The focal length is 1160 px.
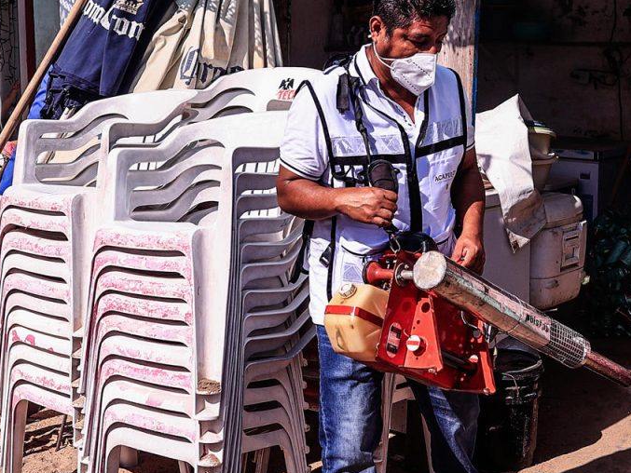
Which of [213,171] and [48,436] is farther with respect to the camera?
[48,436]

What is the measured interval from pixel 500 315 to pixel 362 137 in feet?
2.32

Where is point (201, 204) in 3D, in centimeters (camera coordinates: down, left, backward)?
(-13, 46, -473)

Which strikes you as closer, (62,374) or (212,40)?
(62,374)

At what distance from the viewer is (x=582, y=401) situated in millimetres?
6006

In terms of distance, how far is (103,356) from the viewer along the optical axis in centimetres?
428

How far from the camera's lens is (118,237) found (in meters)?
4.20

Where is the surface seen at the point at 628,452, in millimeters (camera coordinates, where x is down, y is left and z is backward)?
(1001, -1447, -5284)

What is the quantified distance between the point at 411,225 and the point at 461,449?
0.86m

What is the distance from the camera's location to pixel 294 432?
14.0ft

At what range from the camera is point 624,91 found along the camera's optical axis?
9656 millimetres

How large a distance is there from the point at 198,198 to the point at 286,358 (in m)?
0.80

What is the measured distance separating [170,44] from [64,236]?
6.84 feet

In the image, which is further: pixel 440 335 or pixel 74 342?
pixel 74 342

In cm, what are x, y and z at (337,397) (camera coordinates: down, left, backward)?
(52, -7, -376)

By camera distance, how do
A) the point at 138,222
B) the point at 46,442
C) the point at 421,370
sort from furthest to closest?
the point at 46,442, the point at 138,222, the point at 421,370

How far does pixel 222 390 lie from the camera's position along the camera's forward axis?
391 centimetres

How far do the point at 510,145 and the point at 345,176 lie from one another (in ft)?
6.50

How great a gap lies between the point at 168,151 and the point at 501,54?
6.27 m

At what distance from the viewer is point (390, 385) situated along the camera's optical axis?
13.9 feet

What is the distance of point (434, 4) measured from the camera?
357cm

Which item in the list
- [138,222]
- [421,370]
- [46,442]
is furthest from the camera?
[46,442]

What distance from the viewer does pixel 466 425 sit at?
3.98 m
